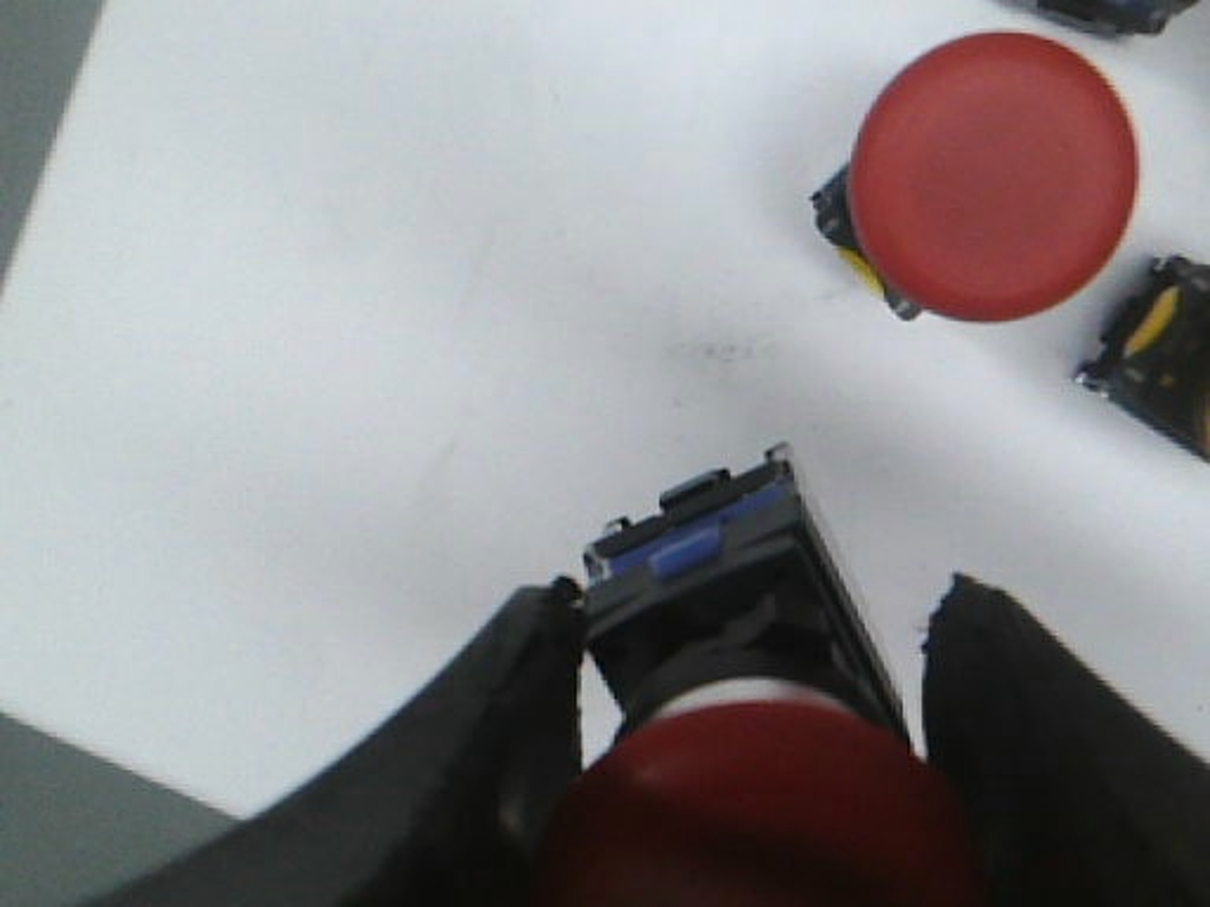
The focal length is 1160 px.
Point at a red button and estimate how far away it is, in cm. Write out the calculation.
Position in the image: (996, 164)
Endpoints: (849, 177), (1137, 177)
Apparent size = 1137 - 849 = 288 px
Actual size ≈ 3.8 cm
Depth = focal length · actual size / apparent size = 1160 · 3.8 / 288 = 15.3 cm
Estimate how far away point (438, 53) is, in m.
0.227
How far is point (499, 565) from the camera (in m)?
0.245
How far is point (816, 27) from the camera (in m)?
0.225
